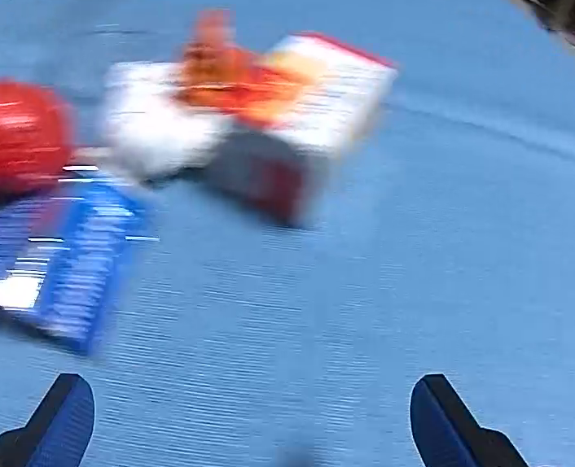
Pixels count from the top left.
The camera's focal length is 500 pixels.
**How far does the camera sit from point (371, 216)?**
231 millimetres.

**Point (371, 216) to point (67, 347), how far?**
145 millimetres.

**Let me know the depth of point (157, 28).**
308 millimetres.

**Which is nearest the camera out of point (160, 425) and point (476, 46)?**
Point (160, 425).

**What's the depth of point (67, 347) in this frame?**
171 millimetres.

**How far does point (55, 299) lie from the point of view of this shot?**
163 millimetres.

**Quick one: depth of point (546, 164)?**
280 millimetres.

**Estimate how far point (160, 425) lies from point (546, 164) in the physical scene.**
262 millimetres.

